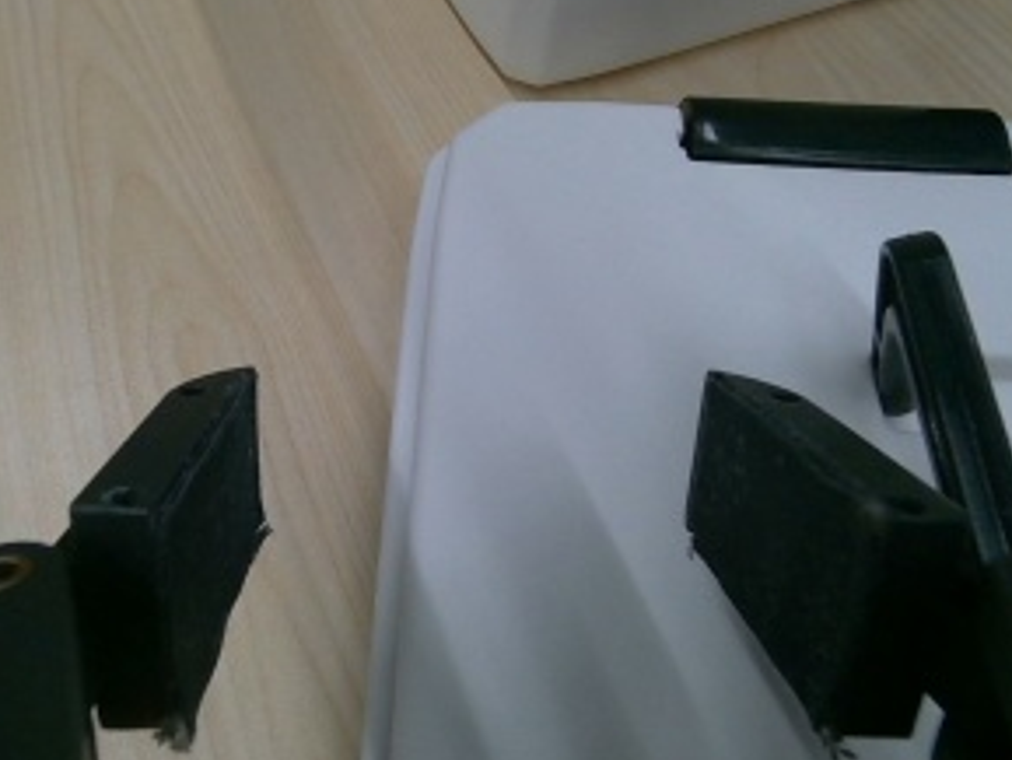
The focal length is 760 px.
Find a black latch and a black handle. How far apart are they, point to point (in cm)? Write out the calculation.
Black latch: pixel (845, 134), depth ≈ 16.0 cm
Black handle: pixel (947, 380), depth ≈ 8.5 cm
Gap in the image plane ≈ 6.1 cm
Depth gap = 16.0 − 8.5 = 7.5 cm
Total distance = √(gap in the image plane² + depth gap²) = √(6.1² + 7.5²) = 9.7 cm
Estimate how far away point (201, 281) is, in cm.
18.3
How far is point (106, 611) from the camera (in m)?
0.069
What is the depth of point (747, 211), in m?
0.154
